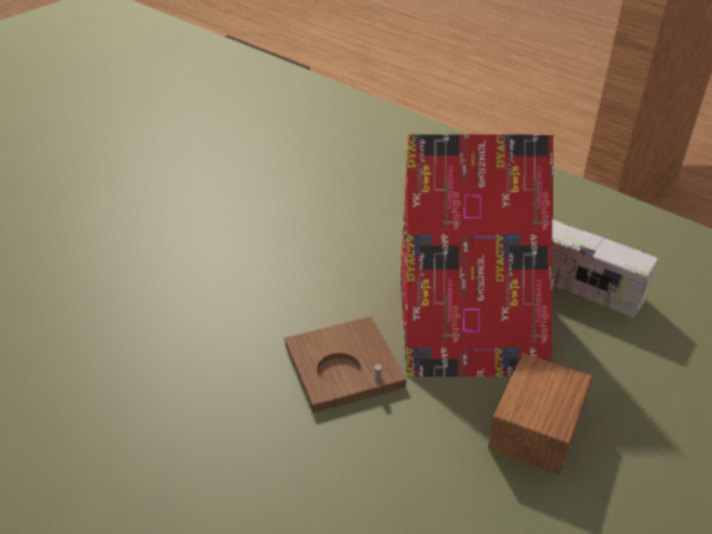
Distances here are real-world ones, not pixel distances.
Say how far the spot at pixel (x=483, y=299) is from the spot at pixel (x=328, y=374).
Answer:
12cm
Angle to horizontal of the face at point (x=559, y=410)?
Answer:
0°
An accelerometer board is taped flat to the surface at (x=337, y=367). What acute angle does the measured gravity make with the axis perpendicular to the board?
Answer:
0°
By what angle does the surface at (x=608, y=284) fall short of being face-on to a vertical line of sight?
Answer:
90°
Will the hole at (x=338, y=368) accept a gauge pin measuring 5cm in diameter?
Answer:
no
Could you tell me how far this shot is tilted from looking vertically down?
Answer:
51°
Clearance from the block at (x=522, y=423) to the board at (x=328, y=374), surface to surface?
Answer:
7cm
